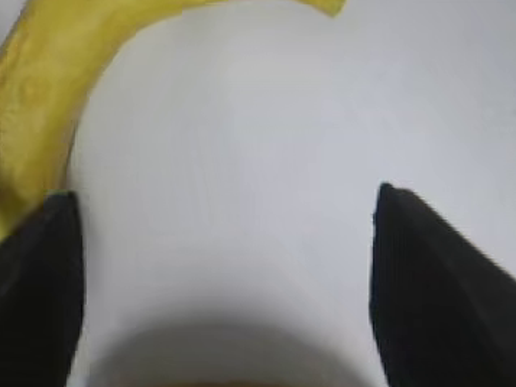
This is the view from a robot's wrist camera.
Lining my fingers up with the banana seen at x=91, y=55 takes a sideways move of 0.041 meters to the left.
